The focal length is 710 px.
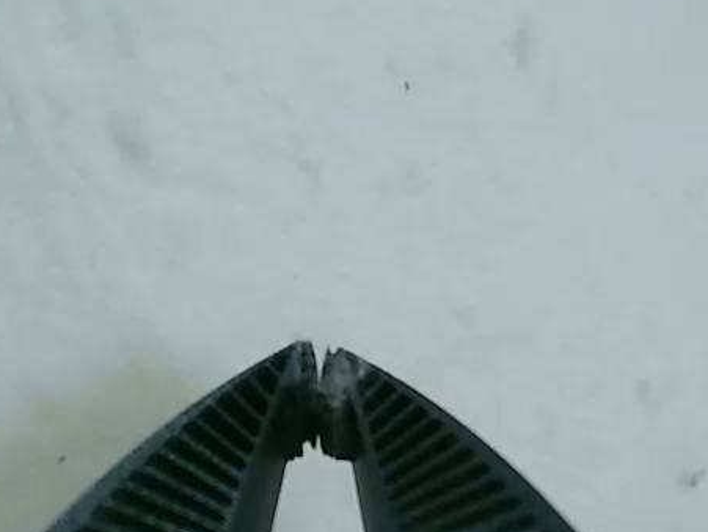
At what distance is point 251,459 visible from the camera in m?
0.10

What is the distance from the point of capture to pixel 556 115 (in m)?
0.18

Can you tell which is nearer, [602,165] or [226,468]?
[226,468]

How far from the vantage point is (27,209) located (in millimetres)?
147

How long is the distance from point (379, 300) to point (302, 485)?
4.2 cm

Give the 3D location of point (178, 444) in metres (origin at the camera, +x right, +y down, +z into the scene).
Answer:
(-0.025, 0.026, 0.103)

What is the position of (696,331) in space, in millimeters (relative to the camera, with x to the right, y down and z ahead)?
(82, 16, 173)

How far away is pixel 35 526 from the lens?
133 millimetres

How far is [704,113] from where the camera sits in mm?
187

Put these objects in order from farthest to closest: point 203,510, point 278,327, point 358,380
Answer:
point 278,327, point 358,380, point 203,510

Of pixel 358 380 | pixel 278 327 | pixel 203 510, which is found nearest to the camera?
pixel 203 510

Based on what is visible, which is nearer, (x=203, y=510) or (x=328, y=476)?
(x=203, y=510)

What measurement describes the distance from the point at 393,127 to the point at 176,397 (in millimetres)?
78

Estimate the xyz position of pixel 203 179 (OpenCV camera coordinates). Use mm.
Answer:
(-33, -19, 156)

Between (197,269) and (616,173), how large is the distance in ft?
0.34

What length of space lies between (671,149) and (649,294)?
0.128 ft

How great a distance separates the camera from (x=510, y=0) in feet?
0.60

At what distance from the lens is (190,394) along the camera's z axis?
0.14 metres

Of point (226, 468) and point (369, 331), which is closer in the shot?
point (226, 468)

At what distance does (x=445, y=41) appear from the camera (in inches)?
6.93

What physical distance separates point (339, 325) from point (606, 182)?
0.252ft

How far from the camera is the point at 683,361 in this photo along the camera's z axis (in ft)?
0.56

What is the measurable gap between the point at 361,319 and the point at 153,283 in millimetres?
45
